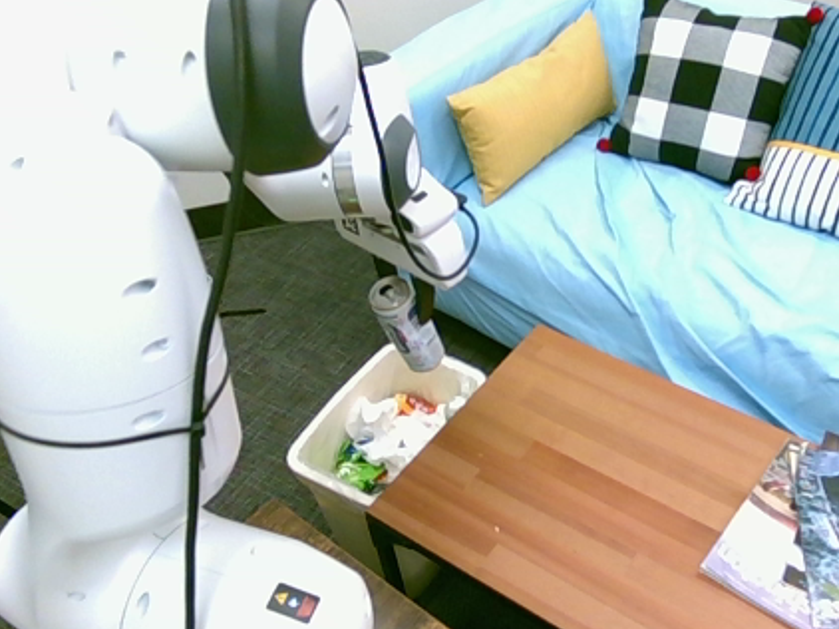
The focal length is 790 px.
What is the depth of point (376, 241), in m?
0.96
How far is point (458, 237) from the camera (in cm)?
88.9
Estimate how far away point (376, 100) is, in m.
0.77
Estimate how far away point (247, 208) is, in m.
0.76
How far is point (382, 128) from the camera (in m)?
0.75
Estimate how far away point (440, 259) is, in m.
0.88
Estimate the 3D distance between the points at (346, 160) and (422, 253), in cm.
18.3
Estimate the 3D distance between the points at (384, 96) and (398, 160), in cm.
7.5
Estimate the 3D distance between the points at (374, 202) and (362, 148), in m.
0.05
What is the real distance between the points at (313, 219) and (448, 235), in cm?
15.7
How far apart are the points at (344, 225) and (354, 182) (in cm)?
25.6
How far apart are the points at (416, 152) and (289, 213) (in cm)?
14.0
